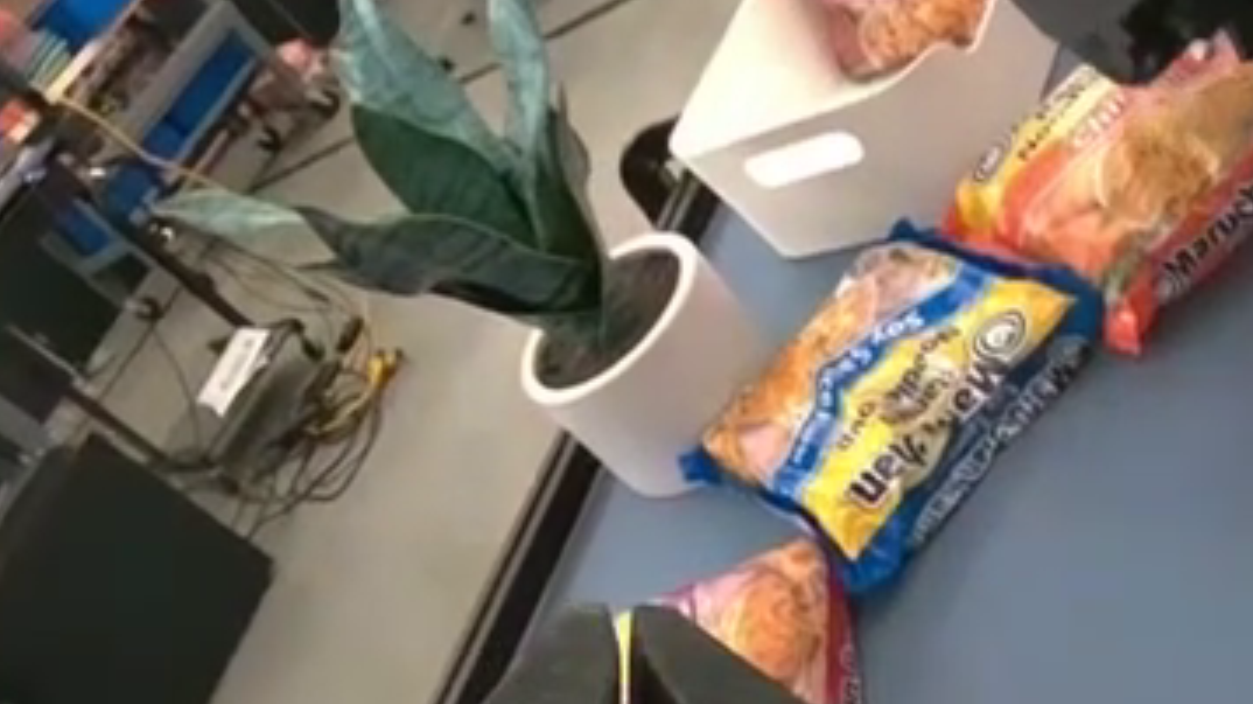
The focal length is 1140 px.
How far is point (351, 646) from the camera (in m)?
2.322
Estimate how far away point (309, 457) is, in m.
3.064
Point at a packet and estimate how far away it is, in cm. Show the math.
Position in the image: (939, 352)
Edges: (791, 512), (1010, 267)
Span in the image = sqrt((1010 - 791)^2 + (512 - 267)^2) = 329 px
Actual span ≈ 12.0 cm
Depth = focal length * actual span / span in the image = 1140 * 12.0 / 329 = 41.6 cm
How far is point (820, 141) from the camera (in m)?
0.475
